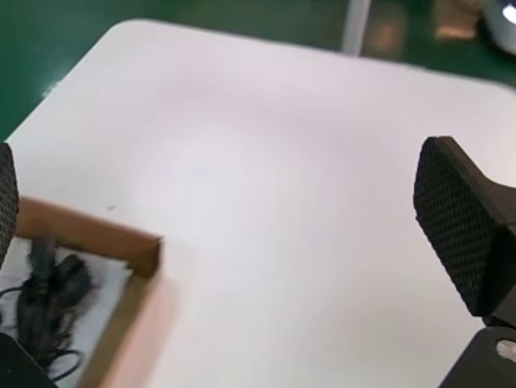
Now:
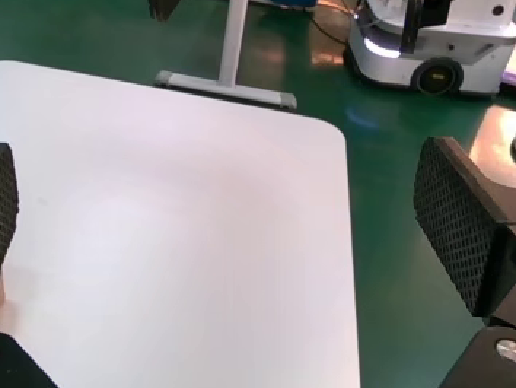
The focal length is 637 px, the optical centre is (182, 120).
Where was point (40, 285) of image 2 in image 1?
[192, 264]
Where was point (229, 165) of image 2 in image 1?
[395, 136]
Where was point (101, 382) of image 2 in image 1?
[273, 382]
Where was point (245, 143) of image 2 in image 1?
[410, 112]
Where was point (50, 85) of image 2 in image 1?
[184, 48]
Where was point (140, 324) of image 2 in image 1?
[312, 315]
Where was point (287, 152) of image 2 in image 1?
[462, 122]
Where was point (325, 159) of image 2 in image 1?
[509, 131]
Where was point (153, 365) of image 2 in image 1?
[333, 365]
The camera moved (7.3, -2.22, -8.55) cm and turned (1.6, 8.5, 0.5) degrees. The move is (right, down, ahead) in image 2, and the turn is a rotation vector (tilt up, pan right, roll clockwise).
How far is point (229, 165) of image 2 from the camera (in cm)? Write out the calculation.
Same point in image 1: (395, 136)
Lens distortion: small
With the camera's turn undone = (395, 136) rotated by (-1.6, -8.5, -0.5) degrees = (295, 152)
Parallax in x = 295 - 229 = 66 px
Pixels from centre = 295 - 182 = 113 px
Depth = (focal length * move right - pixels from centre * move ahead) / parallax = (637 * 7.3 - 113 * (-8.55)) / 66 = (4650.1 - (-966.15)) / 66 = 5616.25 / 66 = 85.1 cm
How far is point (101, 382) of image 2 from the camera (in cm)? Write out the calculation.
Same point in image 1: (273, 382)
Lens distortion: small
With the camera's turn undone = (273, 382) rotated by (-1.6, -8.5, -0.5) degrees = (181, 400)
Parallax in x = 181 - 101 = 80 px
Pixels from centre = 181 - 182 = -1 px
Depth = (focal length * move right - pixels from centre * move ahead) / parallax = (637 * 7.3 - (-1) * (-8.55)) / 80 = (4650.1 - 8.55) / 80 = 4641.55 / 80 = 58.0 cm
